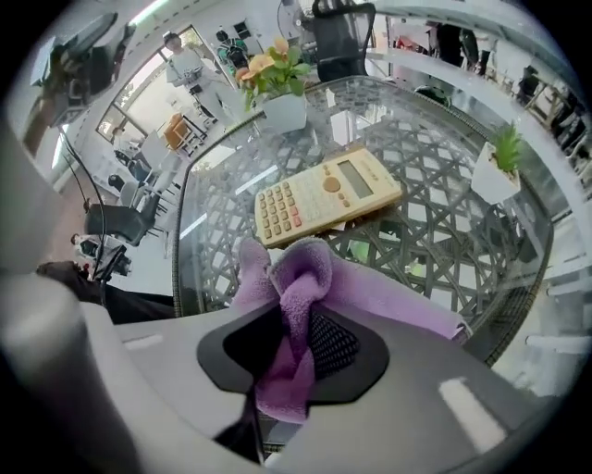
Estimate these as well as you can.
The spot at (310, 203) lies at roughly 5.4 in from the camera.
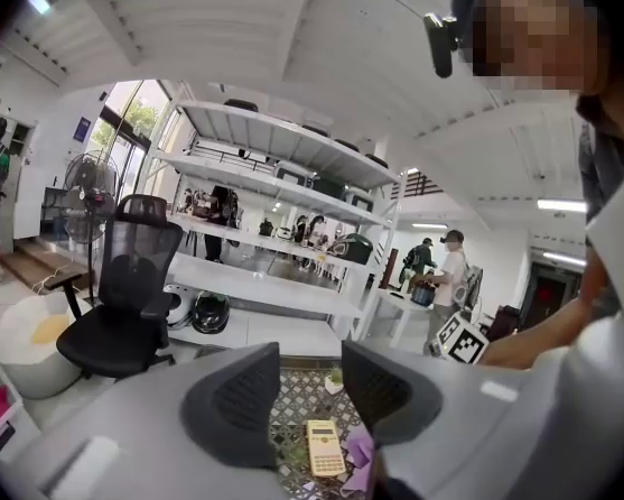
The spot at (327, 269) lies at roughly 184.7 in from the camera.
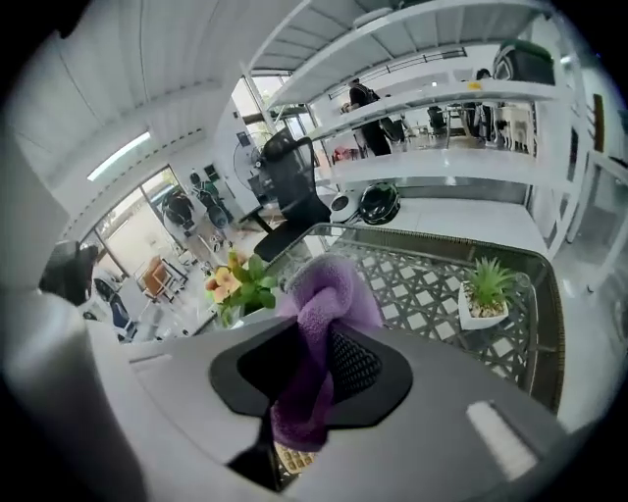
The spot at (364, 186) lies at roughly 54.3 in from the camera.
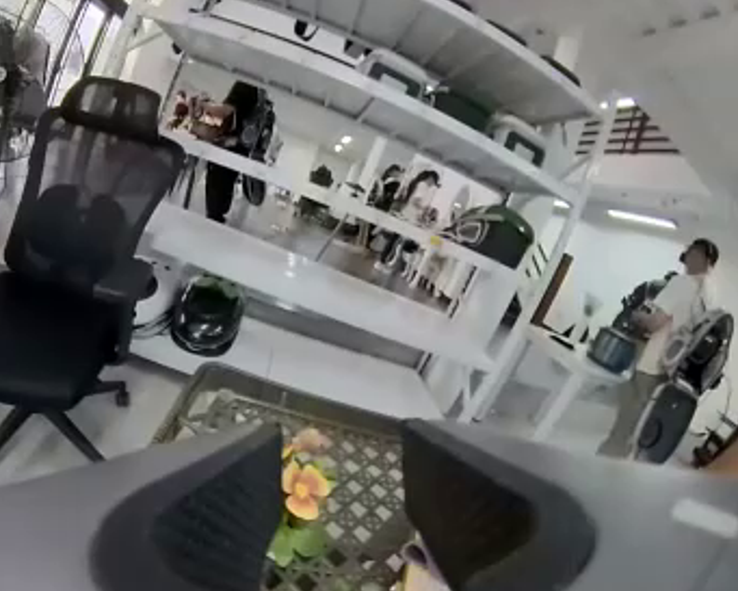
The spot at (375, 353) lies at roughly 82.2 in from the camera.
